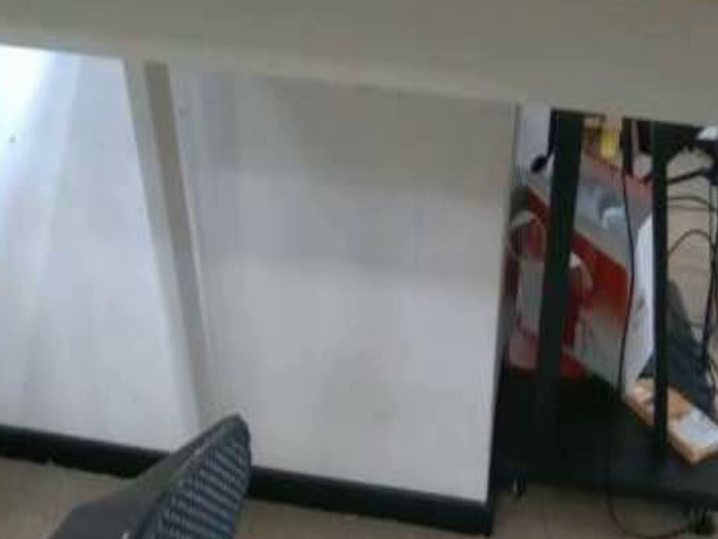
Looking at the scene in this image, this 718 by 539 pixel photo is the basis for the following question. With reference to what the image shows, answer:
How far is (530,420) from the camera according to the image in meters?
1.156

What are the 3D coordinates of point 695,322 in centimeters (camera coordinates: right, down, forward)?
(85.4, 9.8, 157.6)

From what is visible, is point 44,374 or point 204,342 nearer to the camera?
point 204,342

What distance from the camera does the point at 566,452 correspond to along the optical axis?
3.582 ft

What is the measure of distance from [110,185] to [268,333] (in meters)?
0.267

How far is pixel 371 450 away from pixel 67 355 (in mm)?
497

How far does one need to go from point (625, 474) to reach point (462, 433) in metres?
0.293

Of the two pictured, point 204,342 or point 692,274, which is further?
point 692,274

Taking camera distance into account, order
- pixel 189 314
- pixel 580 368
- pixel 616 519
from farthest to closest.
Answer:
pixel 580 368, pixel 616 519, pixel 189 314

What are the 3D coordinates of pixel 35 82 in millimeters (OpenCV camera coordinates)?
(-429, -185, 996)

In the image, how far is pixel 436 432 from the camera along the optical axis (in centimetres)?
102.8

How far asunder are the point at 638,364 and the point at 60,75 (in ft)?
3.123

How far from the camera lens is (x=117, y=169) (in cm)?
101.0

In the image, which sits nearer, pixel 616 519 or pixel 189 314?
pixel 189 314

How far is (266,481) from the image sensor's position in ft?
3.662

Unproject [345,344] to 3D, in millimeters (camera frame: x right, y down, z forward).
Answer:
(-16, 87, 1015)

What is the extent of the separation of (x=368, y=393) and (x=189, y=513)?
93.8 cm

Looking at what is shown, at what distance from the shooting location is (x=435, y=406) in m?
1.012

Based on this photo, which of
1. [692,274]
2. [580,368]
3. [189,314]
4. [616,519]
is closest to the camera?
[189,314]

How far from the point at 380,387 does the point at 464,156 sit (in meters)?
0.303

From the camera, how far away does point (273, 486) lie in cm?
111.9

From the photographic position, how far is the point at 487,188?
0.891 m

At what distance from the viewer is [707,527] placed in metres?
1.045
